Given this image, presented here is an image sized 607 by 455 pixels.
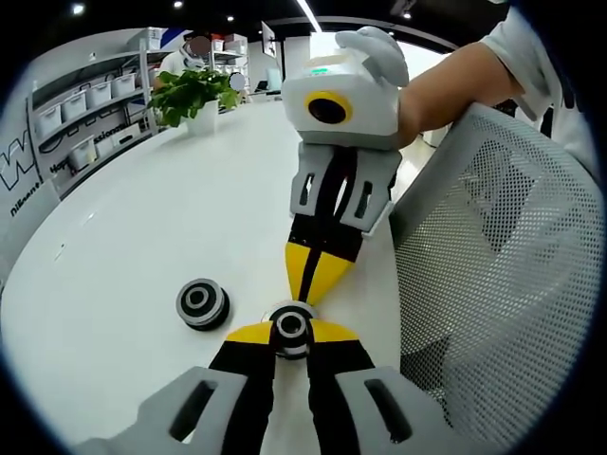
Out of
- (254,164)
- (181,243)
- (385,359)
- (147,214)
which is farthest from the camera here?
(254,164)

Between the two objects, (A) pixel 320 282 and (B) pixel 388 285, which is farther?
(B) pixel 388 285

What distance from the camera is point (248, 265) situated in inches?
7.19

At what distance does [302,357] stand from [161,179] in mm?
435

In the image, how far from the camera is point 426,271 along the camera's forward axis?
0.580 feet

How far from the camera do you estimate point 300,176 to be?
0.15 metres

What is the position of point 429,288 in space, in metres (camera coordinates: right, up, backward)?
(0.128, -0.057, -0.163)

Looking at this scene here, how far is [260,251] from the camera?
19.6 cm

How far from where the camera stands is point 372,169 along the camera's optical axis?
0.13 meters

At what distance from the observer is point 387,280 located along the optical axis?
6.59 inches

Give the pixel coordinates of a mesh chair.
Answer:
(503, 265)

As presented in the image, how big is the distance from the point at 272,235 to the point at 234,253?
4.5 centimetres

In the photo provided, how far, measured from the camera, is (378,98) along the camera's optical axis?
84 mm

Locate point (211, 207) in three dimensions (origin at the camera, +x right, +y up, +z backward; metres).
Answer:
(-0.122, 0.033, -0.258)

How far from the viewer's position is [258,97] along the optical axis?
5.544ft

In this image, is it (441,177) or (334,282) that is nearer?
(334,282)

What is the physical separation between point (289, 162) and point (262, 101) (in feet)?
5.12

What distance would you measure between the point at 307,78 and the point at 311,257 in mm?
116
